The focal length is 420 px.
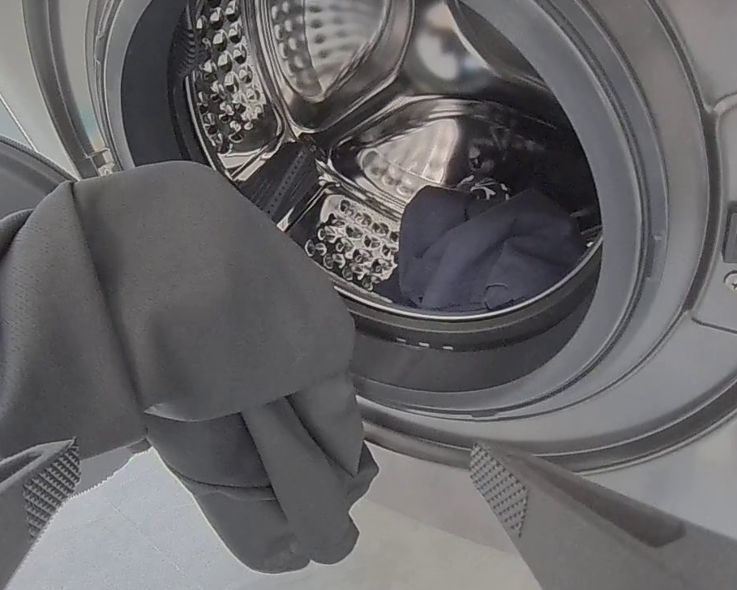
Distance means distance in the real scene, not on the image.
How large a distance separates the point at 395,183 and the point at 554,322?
1.135 ft

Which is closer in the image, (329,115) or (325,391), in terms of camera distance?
(325,391)

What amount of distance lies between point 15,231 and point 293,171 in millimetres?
415

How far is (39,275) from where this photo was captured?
4.67 inches

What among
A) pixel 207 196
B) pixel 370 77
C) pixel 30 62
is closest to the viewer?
pixel 207 196

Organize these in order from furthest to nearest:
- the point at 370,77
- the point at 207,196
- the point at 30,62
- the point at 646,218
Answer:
the point at 370,77 > the point at 30,62 > the point at 207,196 > the point at 646,218

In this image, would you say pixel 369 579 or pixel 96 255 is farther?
pixel 369 579

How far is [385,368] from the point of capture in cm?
33.3

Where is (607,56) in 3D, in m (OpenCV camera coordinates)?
(0.072, -0.064, 0.105)

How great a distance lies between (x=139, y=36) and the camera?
170 mm

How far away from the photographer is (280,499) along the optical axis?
0.712 ft

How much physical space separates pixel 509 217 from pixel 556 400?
166mm

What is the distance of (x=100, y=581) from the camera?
1.786 ft

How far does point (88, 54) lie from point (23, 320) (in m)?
0.185

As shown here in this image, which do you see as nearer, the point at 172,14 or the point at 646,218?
the point at 646,218

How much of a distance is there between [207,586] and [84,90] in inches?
25.43

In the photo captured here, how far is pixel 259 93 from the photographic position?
49.4cm

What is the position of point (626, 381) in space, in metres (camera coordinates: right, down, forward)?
(0.130, 0.045, 0.203)

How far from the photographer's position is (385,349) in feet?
1.157

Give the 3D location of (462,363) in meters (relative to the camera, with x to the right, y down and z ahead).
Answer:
(0.068, 0.049, 0.309)

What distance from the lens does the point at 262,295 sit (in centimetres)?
17.6

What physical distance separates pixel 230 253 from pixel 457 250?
0.764 ft

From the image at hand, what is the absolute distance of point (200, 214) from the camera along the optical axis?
0.532ft
